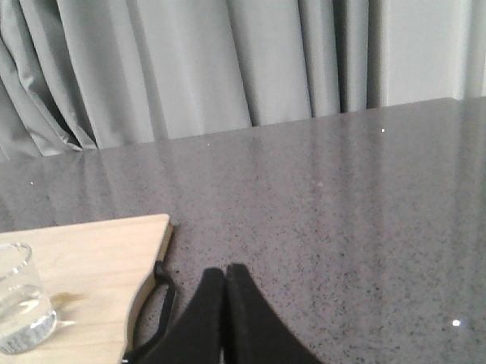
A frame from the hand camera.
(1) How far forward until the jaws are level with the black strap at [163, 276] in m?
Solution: 0.194
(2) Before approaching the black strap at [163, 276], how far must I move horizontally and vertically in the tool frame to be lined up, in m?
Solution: left: 0.053 and down: 0.121
